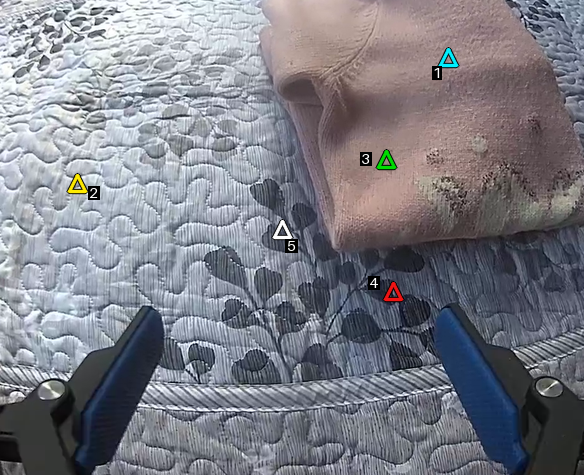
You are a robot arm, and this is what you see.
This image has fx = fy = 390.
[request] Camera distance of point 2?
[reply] Looks like 0.282 meters.
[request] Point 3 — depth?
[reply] Its depth is about 0.251 meters.
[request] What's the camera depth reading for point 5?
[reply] 0.269 meters, roughly.
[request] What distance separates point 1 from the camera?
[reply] Looks like 0.256 meters.
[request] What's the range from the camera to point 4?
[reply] The camera is 0.249 meters from point 4.
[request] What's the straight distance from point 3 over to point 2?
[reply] Around 0.241 meters.
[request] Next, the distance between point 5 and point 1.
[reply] It's about 0.180 meters.
